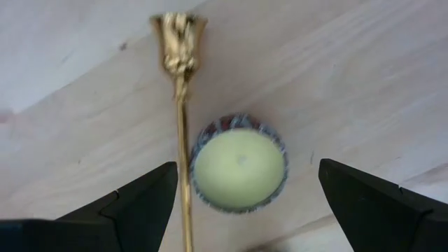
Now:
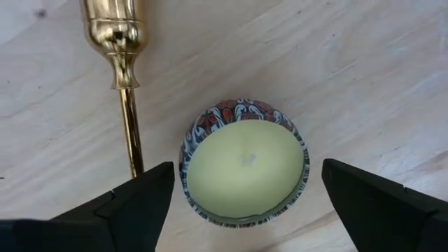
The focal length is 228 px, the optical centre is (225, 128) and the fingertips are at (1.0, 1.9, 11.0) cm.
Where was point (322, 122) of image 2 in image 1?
[324, 133]
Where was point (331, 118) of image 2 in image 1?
[332, 130]
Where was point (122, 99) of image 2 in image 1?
[178, 107]
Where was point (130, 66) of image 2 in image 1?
[186, 85]
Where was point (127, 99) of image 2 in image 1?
[183, 107]
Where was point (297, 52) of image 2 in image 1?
[304, 77]
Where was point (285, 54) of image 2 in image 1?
[293, 79]
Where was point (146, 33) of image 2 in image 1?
[199, 63]
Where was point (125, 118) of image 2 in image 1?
[179, 121]
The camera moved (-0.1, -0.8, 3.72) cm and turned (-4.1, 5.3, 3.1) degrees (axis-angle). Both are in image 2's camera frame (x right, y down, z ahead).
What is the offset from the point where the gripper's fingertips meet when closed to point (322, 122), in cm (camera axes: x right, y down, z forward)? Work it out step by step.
In image 1: (324, 133)
Lens distortion: small
Without the rotation = (324, 133) rotated by (4.1, -5.3, -3.1) degrees = (300, 112)
Parallax in x = 300 - 322 = -22 px
Pixels from centre = 300 - 225 = 75 px
Depth = (focal length · move right - pixels from centre · move ahead) / parallax = (228 · (-0.1) - 75 · 3.72) / (-22) = (-22.8 - 279) / (-22) = -301.8 / (-22) = 13.7 cm
Right of the camera = (x - centre x) · depth / focal length = (322 - 225) · 13.7 / 228 = 5.8 cm
Down from the camera = (y - centre y) · depth / focal length = (122 - 128) · 13.7 / 228 = -0.4 cm
Offset = (right, down, depth) - fingertips = (5.8, -0.4, 13.7) - (1.0, 1.9, 11.0) = (4.8, -2.3, 2.7) cm
Is that point where the fingertips would close? no
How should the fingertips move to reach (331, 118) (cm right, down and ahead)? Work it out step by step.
In image 1: (332, 130)
Lens distortion: small
Without the rotation = (332, 130) rotated by (4.1, -5.3, -3.1) degrees = (307, 109)
Parallax in x = 307 - 331 = -24 px
Pixels from centre = 307 - 225 = 82 px
Depth = (focal length · move right - pixels from centre · move ahead) / parallax = (228 · (-0.1) - 82 · 3.72) / (-24) = (-22.8 - 305.04) / (-24) = -327.84 / (-24) = 13.7 cm
Right of the camera = (x - centre x) · depth / focal length = (331 - 225) · 13.7 / 228 = 6.4 cm
Down from the camera = (y - centre y) · depth / focal length = (118 - 128) · 13.7 / 228 = -0.6 cm
Offset = (right, down, depth) - fingertips = (6.4, -0.6, 13.7) - (1.0, 1.9, 11.0) = (5.4, -2.5, 2.7) cm
Is that point where the fingertips would close? no
